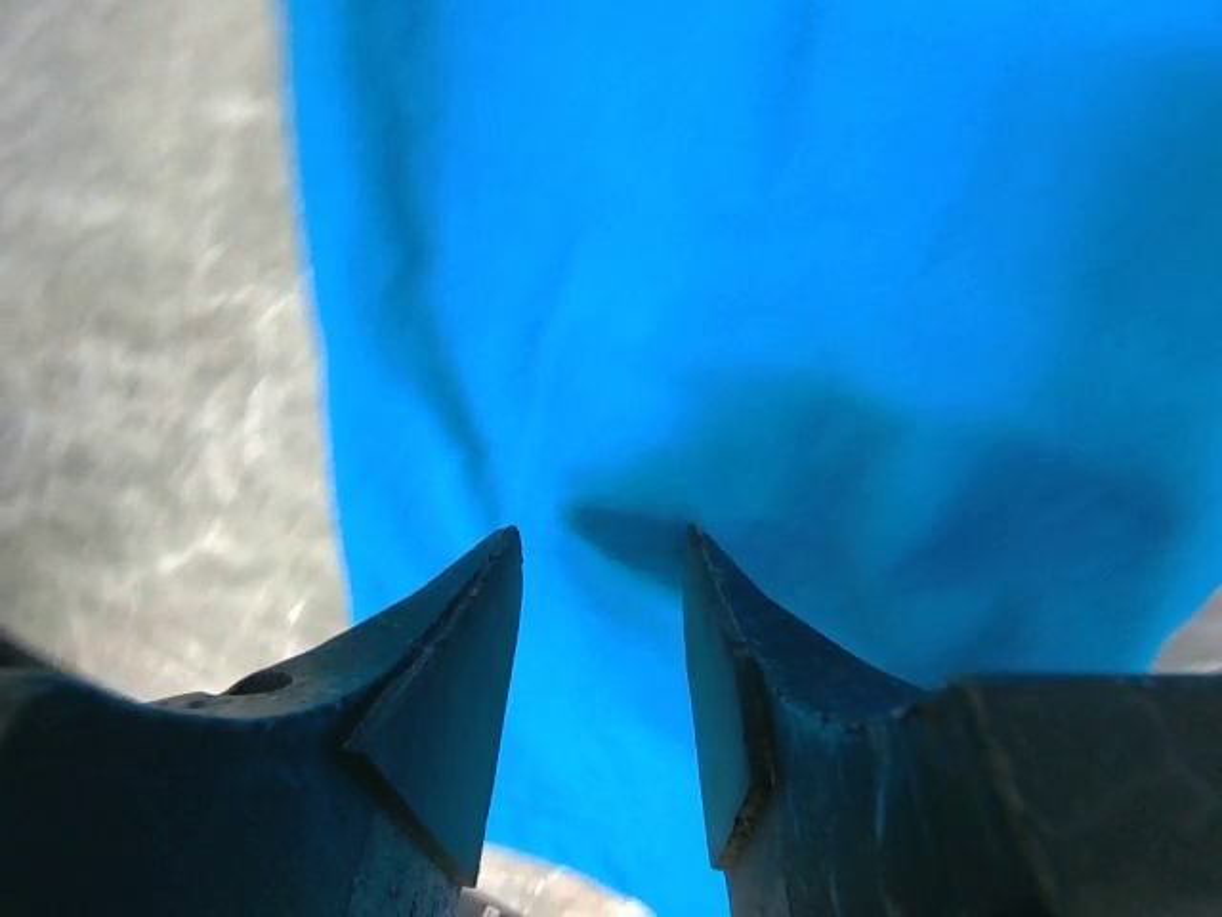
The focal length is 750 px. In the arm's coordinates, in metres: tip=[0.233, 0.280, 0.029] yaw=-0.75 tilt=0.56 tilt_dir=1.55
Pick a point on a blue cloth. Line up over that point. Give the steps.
Blue cloth: at (842, 285)
Where the gripper would land: (616, 527)
Offset right in the picture ≈ 0.039 m
Offset up in the picture ≈ 0.054 m
Picture right, in the arm's axes = (cos(yaw), sin(yaw)) = (cos(-0.75), sin(-0.75)) = (0.732, -0.682)
Picture up, in the arm's axes = (-sin(yaw), cos(yaw)) = (0.682, 0.732)
Move = offset right × picture right + offset up × picture up = 0.039 × (0.732, -0.682) + 0.054 × (0.682, 0.732) = (0.065, 0.013) m
New position = tip + move = (0.233, 0.280) + (0.065, 0.013) = (0.298, 0.293) m
Length of the move = √(0.065² + 0.013²) = 0.066 m
Already lined up (within 0.02 m)? 0.066 ≥ 0.02, so no
